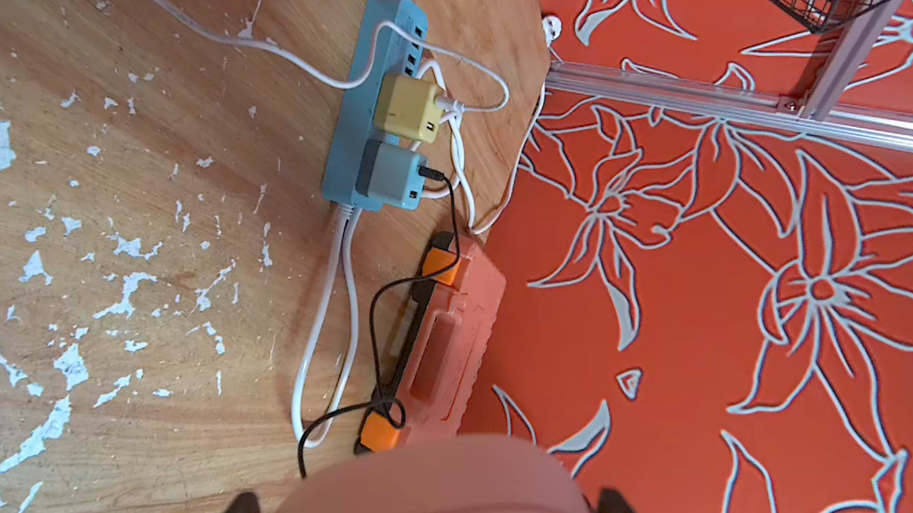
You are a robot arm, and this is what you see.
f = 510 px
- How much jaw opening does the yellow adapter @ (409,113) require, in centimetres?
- Probably around 4.9 centimetres.
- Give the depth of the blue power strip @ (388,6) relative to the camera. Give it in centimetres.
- Roughly 39.2 centimetres.
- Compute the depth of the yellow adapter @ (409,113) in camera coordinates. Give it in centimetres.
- The depth is 37.6 centimetres.
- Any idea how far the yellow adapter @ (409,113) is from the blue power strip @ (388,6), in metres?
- Approximately 0.084 metres.
